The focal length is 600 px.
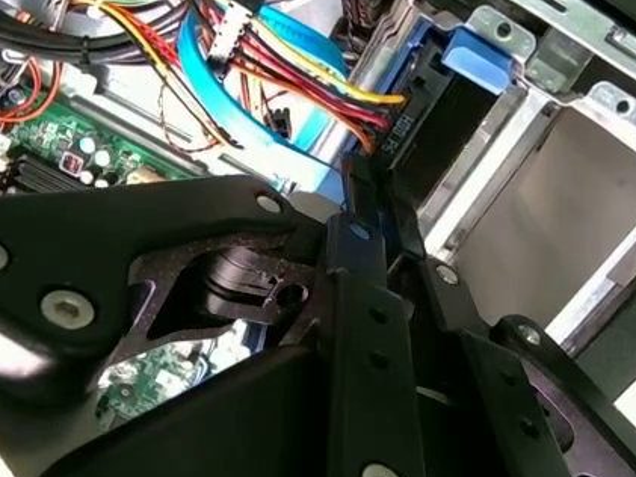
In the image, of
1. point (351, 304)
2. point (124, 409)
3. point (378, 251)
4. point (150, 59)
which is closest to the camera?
point (351, 304)

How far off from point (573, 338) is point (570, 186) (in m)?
0.094

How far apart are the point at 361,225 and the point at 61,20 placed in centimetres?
18.7

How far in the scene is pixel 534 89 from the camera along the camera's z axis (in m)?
0.150

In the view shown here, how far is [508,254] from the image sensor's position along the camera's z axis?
0.267 metres

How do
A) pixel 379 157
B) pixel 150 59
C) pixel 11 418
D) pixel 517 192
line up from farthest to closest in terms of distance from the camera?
pixel 517 192
pixel 150 59
pixel 379 157
pixel 11 418

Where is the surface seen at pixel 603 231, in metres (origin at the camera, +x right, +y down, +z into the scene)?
(0.095, -0.002, 0.196)

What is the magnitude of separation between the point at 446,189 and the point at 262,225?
2.94 inches

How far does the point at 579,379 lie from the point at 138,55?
219 mm

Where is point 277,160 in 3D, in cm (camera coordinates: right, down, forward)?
(-1.1, -2.0, 15.5)

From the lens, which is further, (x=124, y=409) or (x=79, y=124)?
(x=124, y=409)

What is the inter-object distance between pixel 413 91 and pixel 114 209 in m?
0.086

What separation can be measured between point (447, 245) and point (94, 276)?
274 mm

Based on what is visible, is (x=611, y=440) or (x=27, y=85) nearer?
(x=611, y=440)

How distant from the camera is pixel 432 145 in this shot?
0.160 meters

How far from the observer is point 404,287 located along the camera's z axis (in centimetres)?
12.6

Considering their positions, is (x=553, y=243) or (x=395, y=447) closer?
(x=395, y=447)

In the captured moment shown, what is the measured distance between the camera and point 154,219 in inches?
3.68

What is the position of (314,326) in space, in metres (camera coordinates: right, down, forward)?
(0.000, 0.014, 0.098)

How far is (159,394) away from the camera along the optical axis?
0.379 metres

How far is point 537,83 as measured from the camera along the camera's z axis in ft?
0.493

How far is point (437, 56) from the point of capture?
0.500 ft

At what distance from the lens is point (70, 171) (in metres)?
0.311
